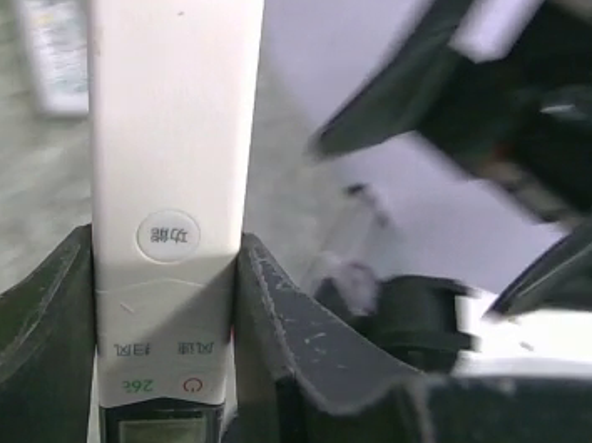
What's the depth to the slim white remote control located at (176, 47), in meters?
0.105 m
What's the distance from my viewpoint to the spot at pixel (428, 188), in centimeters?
83.7 cm
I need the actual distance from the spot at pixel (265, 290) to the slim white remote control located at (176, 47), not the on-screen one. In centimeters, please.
4.2 cm
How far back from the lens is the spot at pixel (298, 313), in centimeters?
9.8 cm
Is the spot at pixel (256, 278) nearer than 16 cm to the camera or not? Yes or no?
Yes
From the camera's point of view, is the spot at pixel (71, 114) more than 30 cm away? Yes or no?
Yes
